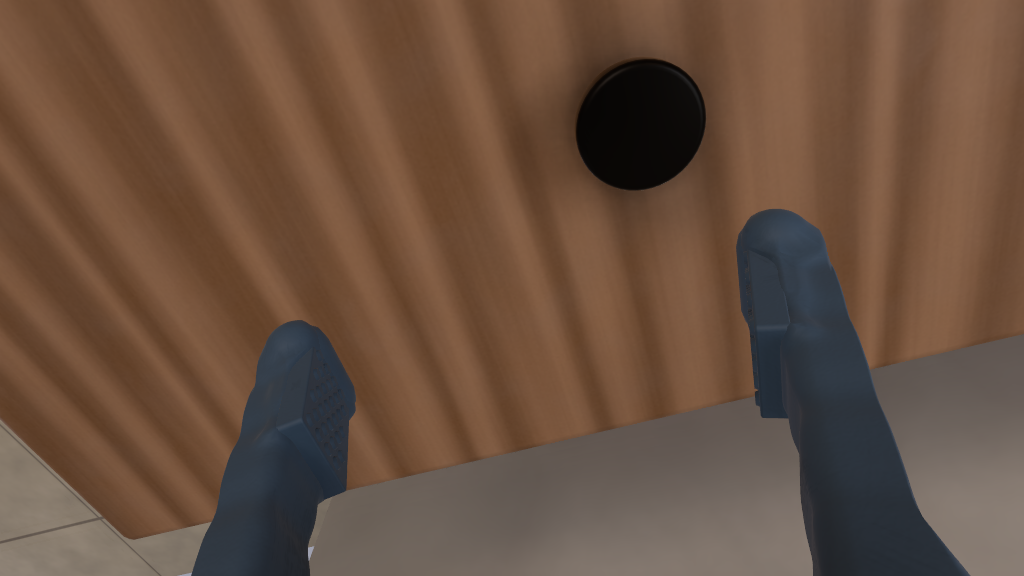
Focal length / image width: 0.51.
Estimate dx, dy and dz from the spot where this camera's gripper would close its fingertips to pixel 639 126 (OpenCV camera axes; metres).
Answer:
(0.054, -0.081, 0.108)

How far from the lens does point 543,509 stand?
1.055m

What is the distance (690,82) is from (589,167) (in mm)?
57

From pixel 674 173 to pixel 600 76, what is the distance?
5.7 centimetres

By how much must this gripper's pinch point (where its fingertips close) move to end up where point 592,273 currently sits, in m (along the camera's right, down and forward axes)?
(0.044, -0.016, 0.186)

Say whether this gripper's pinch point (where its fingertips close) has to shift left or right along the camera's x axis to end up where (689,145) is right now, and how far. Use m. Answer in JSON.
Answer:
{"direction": "right", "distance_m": 0.078}

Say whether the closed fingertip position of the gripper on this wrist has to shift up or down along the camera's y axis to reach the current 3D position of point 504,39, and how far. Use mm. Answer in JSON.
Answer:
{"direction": "up", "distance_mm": 128}

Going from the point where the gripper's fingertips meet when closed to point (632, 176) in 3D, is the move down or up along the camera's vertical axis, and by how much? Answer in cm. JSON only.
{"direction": "up", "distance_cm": 6.0}

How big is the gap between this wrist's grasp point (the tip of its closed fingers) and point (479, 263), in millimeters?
186

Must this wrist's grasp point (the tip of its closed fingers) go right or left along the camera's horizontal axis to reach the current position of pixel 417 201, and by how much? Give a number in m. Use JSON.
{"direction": "left", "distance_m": 0.057}

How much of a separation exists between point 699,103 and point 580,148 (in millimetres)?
56

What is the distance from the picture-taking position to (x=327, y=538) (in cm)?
116.9

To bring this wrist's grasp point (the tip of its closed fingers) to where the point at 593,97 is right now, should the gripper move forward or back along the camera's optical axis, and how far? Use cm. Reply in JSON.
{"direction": "forward", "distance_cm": 10.2}

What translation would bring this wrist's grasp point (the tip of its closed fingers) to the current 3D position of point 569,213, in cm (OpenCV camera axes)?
(2.8, -4.9, 16.7)

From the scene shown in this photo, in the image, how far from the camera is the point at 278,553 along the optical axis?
85 millimetres

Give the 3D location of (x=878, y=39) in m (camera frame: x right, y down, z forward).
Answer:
(0.177, -0.120, 0.258)

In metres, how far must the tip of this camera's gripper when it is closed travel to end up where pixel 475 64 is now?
0.176

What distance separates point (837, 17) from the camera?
0.254 m

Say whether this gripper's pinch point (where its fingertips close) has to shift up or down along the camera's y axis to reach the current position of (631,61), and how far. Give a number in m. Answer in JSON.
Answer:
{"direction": "up", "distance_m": 0.106}

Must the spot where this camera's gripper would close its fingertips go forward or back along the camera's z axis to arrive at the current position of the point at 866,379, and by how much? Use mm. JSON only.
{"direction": "back", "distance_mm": 58}
